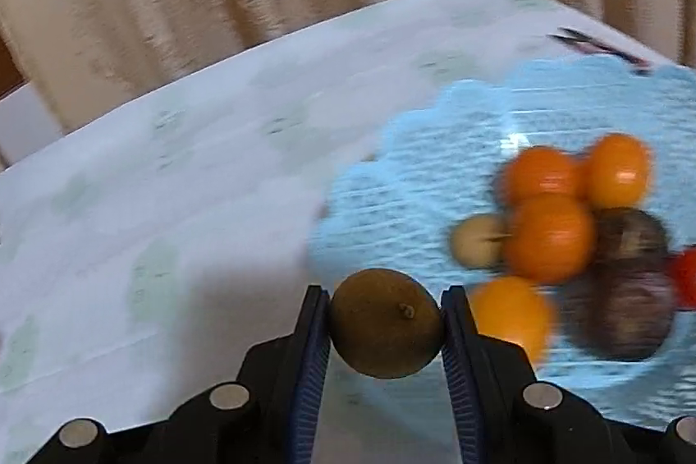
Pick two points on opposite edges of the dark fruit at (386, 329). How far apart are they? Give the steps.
True span ~ 2.7 cm
Opposite edges: (386, 269), (386, 379)
Span in pixels = 379 - 269 = 110 px
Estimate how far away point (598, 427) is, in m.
0.07
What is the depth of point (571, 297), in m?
0.20
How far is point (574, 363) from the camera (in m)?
0.19
